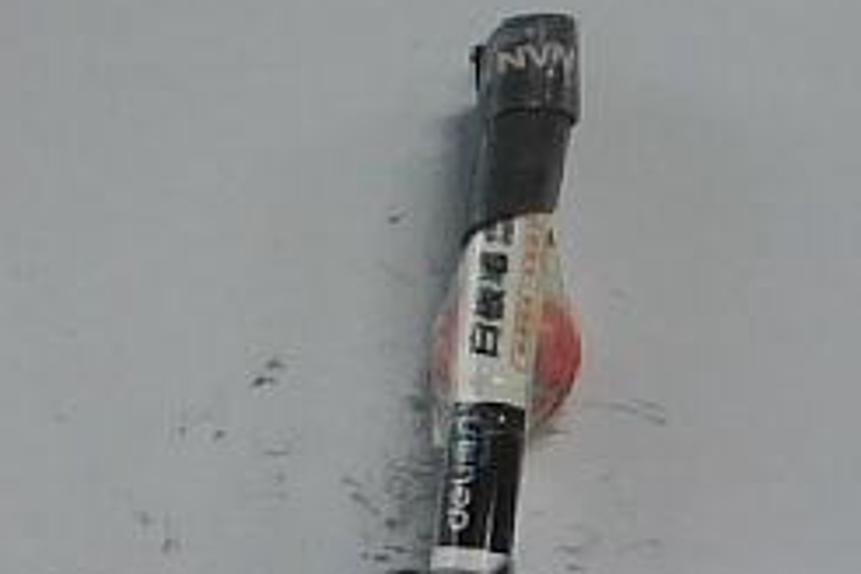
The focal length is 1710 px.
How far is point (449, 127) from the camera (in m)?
0.363
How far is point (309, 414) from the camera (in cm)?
34.9
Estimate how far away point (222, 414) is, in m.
0.349
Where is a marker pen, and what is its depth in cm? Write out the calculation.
Pixel: (526, 61)
Edges: (453, 340), (536, 349)
Size in the image = sqrt((536 - 453)**2 + (349 - 340)**2) = 83 px
Physical size ~ 1.5 cm
Depth = focal length * physical size / size in the image = 1710 * 1.5 / 83 = 30.9 cm
